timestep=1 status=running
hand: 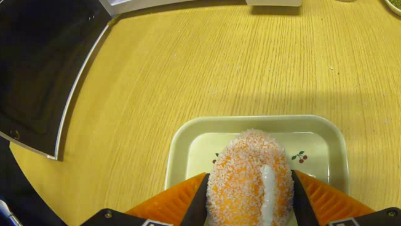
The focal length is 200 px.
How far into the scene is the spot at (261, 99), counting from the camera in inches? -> 7.4 inches
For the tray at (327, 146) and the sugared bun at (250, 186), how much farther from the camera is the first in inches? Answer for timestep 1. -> 1.4 inches
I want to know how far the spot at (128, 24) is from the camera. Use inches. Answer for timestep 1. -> 14.0 inches
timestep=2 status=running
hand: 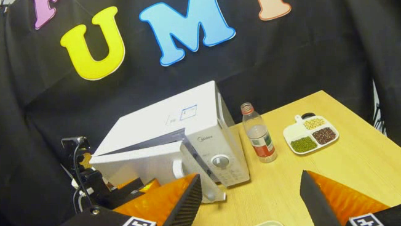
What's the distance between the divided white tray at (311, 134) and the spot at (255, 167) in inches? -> 8.2 inches
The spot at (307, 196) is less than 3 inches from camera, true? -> nope
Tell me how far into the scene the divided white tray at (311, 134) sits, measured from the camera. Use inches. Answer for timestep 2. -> 20.9 inches
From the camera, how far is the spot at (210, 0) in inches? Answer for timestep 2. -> 25.4 inches
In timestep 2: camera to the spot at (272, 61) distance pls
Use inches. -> 28.7 inches
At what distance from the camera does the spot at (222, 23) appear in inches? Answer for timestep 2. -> 26.9 inches
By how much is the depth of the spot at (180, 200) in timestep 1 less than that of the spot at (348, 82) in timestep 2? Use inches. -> 24.4 inches
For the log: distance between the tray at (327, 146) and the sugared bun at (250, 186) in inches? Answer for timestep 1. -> 3.5 inches
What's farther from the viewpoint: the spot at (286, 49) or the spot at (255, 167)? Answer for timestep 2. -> the spot at (286, 49)
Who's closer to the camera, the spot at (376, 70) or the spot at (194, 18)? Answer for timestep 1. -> the spot at (376, 70)
